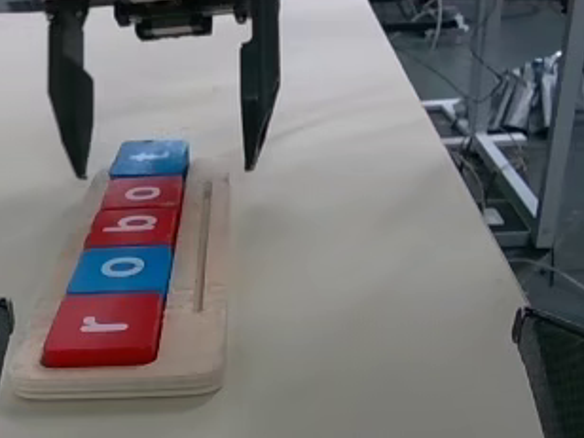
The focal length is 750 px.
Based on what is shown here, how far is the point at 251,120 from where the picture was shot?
32.4cm

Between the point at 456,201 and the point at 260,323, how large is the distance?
112 mm

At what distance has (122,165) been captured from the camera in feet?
1.044

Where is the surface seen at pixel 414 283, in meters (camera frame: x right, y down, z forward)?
(0.039, 0.021, 0.245)

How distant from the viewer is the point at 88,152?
12.94 inches

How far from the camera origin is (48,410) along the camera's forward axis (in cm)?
18.8

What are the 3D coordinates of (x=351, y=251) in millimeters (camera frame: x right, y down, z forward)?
(20, 12, 265)

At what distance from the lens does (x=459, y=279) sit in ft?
0.808

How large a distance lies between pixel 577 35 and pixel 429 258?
4.380 feet

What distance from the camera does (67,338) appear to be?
19.8 cm

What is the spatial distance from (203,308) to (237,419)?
44mm

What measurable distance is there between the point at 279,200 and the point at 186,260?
2.76 inches

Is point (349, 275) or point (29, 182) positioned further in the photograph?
point (29, 182)

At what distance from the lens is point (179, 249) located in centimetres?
25.3

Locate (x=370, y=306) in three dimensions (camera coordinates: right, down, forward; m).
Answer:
(0.024, 0.027, 0.232)

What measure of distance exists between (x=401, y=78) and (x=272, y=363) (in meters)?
0.297

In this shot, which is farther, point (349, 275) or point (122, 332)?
point (349, 275)

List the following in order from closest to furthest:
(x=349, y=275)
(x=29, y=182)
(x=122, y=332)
(x=122, y=332), (x=349, y=275), (x=29, y=182)

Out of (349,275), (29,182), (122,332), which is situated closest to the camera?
(122,332)

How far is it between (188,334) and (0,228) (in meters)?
0.126

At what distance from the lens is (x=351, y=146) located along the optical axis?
0.358 meters

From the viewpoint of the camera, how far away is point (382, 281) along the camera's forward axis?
246 mm
